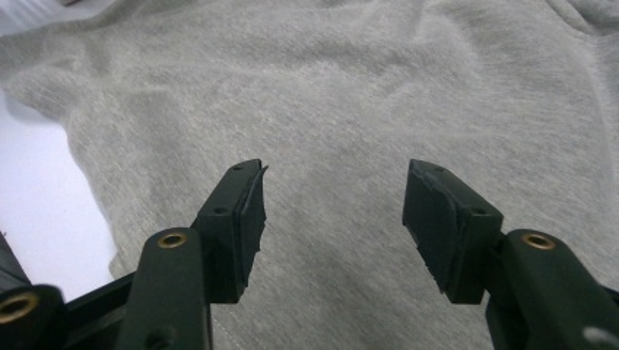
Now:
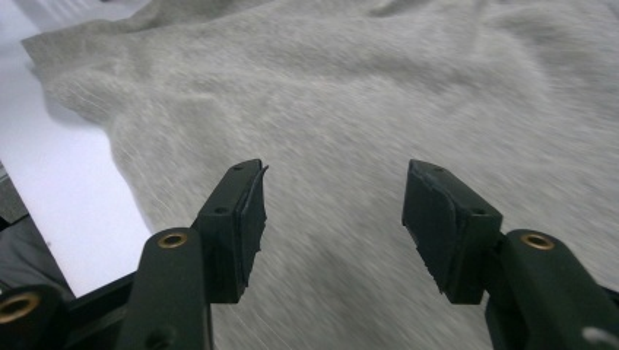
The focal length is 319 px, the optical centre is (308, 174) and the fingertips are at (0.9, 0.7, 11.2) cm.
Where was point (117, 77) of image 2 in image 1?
[71, 72]
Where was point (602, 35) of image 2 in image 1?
[524, 14]
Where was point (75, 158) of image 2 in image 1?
[32, 152]
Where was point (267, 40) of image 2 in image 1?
[221, 33]
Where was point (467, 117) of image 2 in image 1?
[405, 95]
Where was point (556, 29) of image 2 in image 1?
[486, 12]
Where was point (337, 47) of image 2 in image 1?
[285, 36]
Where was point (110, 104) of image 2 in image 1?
[65, 98]
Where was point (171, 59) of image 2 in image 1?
[128, 54]
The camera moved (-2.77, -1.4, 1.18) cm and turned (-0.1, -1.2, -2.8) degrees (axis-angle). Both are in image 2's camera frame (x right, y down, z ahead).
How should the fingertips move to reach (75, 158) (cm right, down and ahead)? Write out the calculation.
Match in image 1: (32, 152)
Lens distortion: small
With the camera's turn undone = (32, 152) rotated by (0.1, 1.2, 2.8) degrees = (45, 139)
Disparity in x = 45 − 75 = -30 px
Pixels from centre = 45 − 308 = -263 px
Depth = (focal length × move right − pixels from centre × move ahead) / disparity = (319 × (-2.77) − (-263) × 1.18) / (-30) = (-883.63 − (-310.34)) / (-30) = -573.29 / (-30) = 19.1 cm
Right of the camera ≈ -14.2 cm
Down from the camera ≈ -1.0 cm
Offset = (right, down, depth) − fingertips = (-14.2, -1.0, 19.1) − (0.9, 0.7, 11.2) = (-15.1, -1.7, 7.9) cm
Between the fingers? no
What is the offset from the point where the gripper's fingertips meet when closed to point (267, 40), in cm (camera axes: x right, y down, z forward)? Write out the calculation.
Match in image 1: (221, 33)
Lens distortion: small
With the camera's turn undone = (221, 33) rotated by (0.1, 1.2, 2.8) degrees = (235, 29)
Disparity in x = 235 − 267 = -32 px
Pixels from centre = 235 − 308 = -73 px
Depth = (focal length × move right − pixels from centre × move ahead) / disparity = (319 × (-2.77) − (-73) × 1.18) / (-32) = (-883.63 − (-86.14)) / (-32) = -797.49 / (-32) = 24.9 cm
Right of the camera = (x − centre x) × depth / focal length = (267 − 308) × 24.9 / 319 = -3.2 cm
Down from the camera = (y − centre y) × depth / focal length = (40 − 174) × 24.9 / 319 = -10.5 cm
Offset = (right, down, depth) − fingertips = (-3.2, -10.5, 24.9) − (0.9, 0.7, 11.2) = (-4.1, -11.2, 13.7) cm
Between the fingers? no
